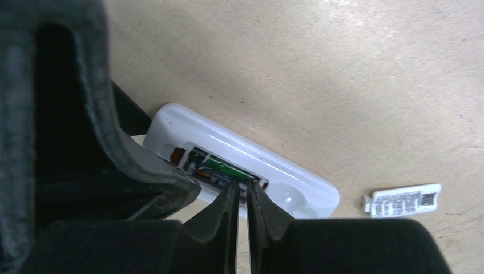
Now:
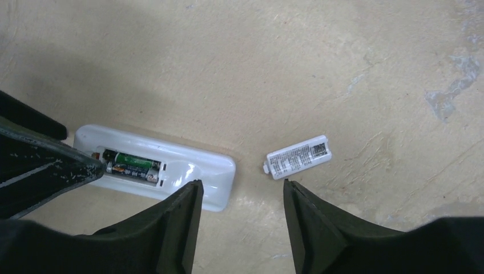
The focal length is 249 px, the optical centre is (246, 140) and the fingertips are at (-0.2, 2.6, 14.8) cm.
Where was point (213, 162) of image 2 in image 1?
[318, 190]
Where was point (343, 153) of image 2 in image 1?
[448, 207]
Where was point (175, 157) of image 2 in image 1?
[278, 176]
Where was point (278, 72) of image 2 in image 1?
[425, 100]
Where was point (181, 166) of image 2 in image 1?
[285, 189]
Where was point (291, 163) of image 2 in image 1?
[394, 207]
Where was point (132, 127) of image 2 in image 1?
[225, 118]
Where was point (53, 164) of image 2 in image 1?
[161, 196]
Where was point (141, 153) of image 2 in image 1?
[238, 161]
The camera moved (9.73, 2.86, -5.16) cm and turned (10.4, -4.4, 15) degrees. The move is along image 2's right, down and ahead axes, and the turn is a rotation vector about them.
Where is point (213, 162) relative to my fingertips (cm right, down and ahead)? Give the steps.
In image 1: (318, 190)
Lens distortion: small
Without the rotation = (318, 190) rotated by (-10.4, 4.4, -15) degrees = (361, 216)
Parallax in x = 361 - 213 = 148 px
Pixels from centre = 361 - 246 = 115 px
Depth = (focal length · move right - pixels from centre · move ahead) / parallax = (249 · 9.73 - 115 · (-5.16)) / 148 = (2422.77 - (-593.4)) / 148 = 3016.17 / 148 = 20.4 cm
Right of the camera = (x - centre x) · depth / focal length = (213 - 246) · 20.4 / 249 = -2.7 cm
Down from the camera = (y - centre y) · depth / focal length = (162 - 140) · 20.4 / 249 = 1.8 cm
From the fingertips = (right, down, depth) - fingertips = (-2.7, 1.8, 20.4) - (-0.2, 2.6, 14.8) = (-2.5, -0.8, 5.6) cm
Would closing now pinch that exact spot? no
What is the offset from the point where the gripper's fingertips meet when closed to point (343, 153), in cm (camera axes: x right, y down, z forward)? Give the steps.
In image 1: (448, 207)
Lens distortion: small
Without the rotation = (448, 207) rotated by (-10.4, 4.4, -15) degrees = (512, 199)
Parallax in x = 512 - 343 = 169 px
Pixels from centre = 512 - 246 = 266 px
Depth = (focal length · move right - pixels from centre · move ahead) / parallax = (249 · 9.73 - 266 · (-5.16)) / 169 = (2422.77 - (-1372.56)) / 169 = 3795.33 / 169 = 22.5 cm
Right of the camera = (x - centre x) · depth / focal length = (343 - 246) · 22.5 / 249 = 8.8 cm
Down from the camera = (y - centre y) · depth / focal length = (153 - 140) · 22.5 / 249 = 1.2 cm
From the fingertips = (right, down, depth) - fingertips = (8.8, 1.2, 22.5) - (-0.2, 2.6, 14.8) = (9.0, -1.4, 7.7) cm
Would closing now pinch that exact spot? no
